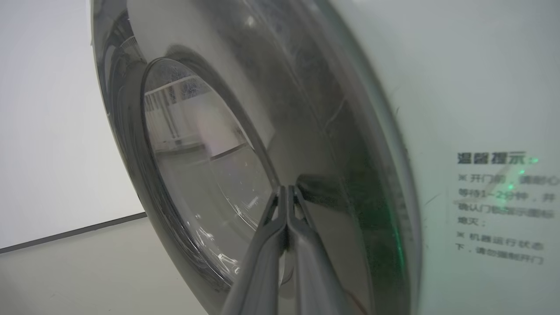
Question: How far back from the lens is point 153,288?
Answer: Somewhere near 728 millimeters.

